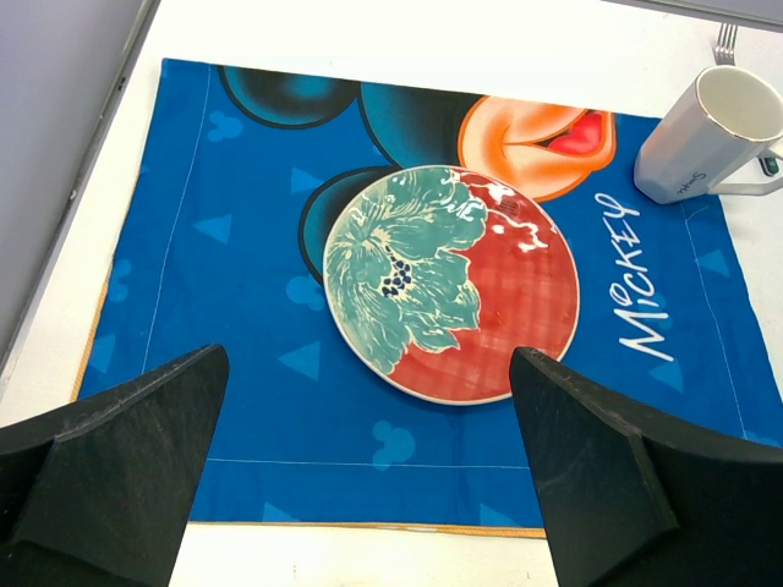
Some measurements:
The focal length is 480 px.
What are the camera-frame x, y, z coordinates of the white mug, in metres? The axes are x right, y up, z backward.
(0.273, 0.124, -0.411)
